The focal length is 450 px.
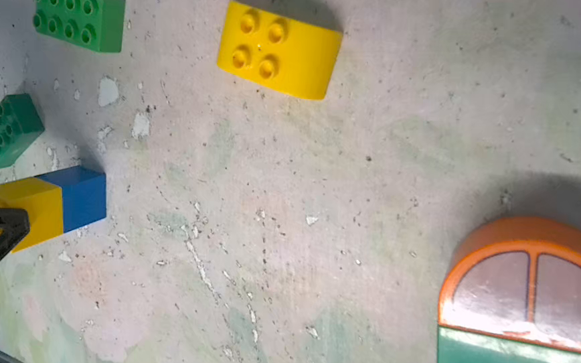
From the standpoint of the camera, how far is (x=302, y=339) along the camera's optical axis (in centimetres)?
27.0

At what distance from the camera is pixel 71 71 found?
30.7 cm

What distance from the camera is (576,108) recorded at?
19.5cm

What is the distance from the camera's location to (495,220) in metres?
0.215

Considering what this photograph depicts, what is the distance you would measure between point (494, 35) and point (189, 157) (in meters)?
0.170

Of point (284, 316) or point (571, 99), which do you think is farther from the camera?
point (284, 316)

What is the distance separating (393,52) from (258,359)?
186 millimetres

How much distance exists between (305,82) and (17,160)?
0.275m

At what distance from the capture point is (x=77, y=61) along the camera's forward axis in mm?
303

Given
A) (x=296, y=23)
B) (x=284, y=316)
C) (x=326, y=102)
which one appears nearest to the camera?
(x=296, y=23)

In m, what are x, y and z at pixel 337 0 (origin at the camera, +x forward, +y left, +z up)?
(0.222, -0.021, 0.081)

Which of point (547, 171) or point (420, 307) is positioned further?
point (420, 307)

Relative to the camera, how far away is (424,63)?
213mm

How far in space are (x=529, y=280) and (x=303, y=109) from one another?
12.0 cm

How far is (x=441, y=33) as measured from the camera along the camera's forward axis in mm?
208

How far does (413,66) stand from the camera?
215 millimetres

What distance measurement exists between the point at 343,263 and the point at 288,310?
0.046 meters

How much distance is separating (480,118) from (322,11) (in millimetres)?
85

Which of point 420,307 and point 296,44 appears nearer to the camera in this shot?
point 296,44

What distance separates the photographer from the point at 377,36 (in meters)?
0.218

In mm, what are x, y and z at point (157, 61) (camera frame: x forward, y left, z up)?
(274, 84, 70)

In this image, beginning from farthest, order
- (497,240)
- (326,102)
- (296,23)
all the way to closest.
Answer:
(326,102), (296,23), (497,240)

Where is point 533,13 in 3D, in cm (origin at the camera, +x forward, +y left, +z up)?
(19.4, -9.2, 6.1)
